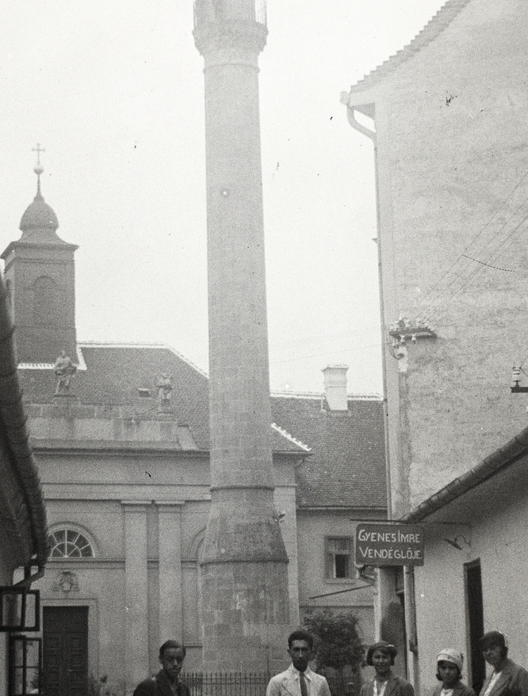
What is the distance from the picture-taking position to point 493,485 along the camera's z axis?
16.5 metres

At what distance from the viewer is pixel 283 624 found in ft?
143

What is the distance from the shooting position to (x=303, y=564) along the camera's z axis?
50.3 metres

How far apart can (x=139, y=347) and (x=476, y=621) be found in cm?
3947

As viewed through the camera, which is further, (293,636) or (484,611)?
(484,611)

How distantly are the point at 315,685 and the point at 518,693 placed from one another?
4.98ft

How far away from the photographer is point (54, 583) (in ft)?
156

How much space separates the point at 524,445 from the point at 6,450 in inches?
170

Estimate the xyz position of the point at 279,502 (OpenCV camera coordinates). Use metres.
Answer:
(0.47, 4.76, 50.18)

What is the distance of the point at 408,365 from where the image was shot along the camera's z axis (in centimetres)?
2356

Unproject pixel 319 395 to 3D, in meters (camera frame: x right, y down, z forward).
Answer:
(1.96, 1.70, 58.16)

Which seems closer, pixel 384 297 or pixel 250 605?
pixel 384 297

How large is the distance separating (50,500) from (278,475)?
7.19m

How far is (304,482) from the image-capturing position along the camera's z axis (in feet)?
171

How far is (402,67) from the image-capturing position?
80.0 ft

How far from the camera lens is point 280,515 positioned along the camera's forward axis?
45.4 meters

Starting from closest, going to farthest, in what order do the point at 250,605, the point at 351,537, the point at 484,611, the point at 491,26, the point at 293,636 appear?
the point at 293,636 → the point at 484,611 → the point at 491,26 → the point at 250,605 → the point at 351,537

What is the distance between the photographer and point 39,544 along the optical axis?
20641mm

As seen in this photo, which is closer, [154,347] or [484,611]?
[484,611]

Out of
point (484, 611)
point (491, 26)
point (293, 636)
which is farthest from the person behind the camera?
point (491, 26)

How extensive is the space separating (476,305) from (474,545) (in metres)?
5.51

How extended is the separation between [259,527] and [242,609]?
2225 mm

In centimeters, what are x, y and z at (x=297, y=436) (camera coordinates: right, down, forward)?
(114, 300, 5515)
